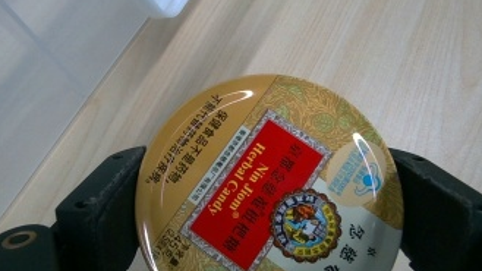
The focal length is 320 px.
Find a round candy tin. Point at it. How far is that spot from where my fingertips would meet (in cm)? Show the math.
Where the fingertips would meet: at (261, 167), depth ≈ 11.4 cm
Round candy tin: at (270, 201), depth ≈ 7.6 cm
Forward = object depth − fingertip depth = 7.6 − 11.4 = -3.8 cm
Right of the fingertips ≈ -0.1 cm
Down from the fingertips ≈ 0.6 cm
Distance = √(forward² + right² + down²) = √((-3.8)² + (-0.1)² + 0.6²) = 3.8 cm
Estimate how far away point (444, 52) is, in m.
0.175
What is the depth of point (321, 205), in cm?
7.6
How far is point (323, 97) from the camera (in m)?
0.082
